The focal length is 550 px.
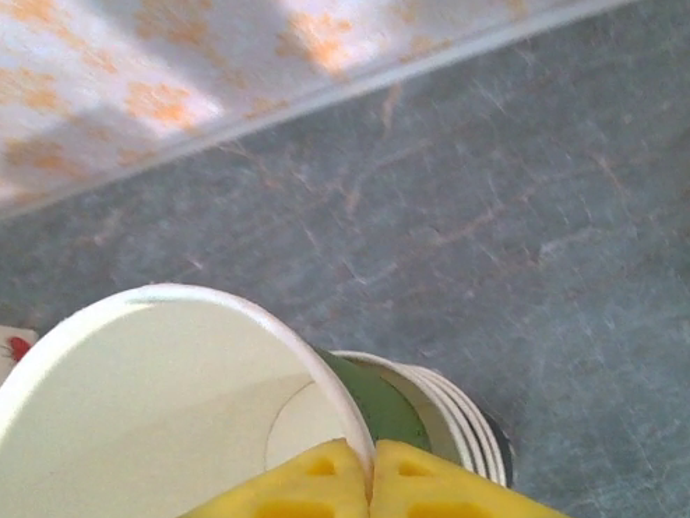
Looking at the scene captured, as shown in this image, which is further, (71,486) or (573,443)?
(573,443)

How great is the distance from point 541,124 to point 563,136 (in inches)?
0.66

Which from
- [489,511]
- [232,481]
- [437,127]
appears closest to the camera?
[489,511]

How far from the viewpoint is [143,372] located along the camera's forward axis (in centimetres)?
12.9

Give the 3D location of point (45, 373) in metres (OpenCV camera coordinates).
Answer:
(-0.060, 0.023, 0.112)

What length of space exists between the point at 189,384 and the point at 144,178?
0.388 m

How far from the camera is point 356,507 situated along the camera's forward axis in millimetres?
68

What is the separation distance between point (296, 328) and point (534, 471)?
0.177 meters

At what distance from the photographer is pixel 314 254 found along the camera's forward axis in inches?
15.39

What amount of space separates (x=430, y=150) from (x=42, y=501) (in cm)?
31.1

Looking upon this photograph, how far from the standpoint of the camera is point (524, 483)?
292mm

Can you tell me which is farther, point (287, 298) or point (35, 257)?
point (35, 257)

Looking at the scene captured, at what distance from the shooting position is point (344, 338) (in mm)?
363

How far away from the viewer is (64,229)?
0.515m

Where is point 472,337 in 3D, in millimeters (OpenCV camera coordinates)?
(77, 47, 326)

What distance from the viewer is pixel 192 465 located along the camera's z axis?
5.88 inches

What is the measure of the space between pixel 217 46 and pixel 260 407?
1.038 ft

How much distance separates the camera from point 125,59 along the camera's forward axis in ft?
1.327

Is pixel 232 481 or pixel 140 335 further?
pixel 232 481

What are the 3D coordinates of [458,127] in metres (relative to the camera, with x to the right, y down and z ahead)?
(0.078, -0.090, 0.370)

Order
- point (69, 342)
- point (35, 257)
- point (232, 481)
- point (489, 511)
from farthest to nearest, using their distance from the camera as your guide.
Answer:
1. point (35, 257)
2. point (232, 481)
3. point (69, 342)
4. point (489, 511)

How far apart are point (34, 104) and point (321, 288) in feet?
0.913

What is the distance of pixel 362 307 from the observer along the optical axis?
36.3cm
